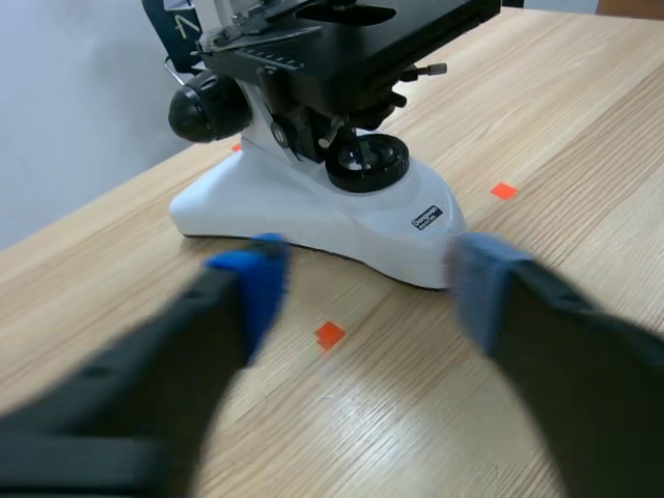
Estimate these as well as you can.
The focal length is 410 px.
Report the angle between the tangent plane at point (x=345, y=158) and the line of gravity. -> approximately 85 degrees
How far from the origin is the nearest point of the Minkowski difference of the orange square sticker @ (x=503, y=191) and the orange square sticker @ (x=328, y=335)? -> approximately 7.7 inches
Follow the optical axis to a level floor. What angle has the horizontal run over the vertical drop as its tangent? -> approximately 46 degrees
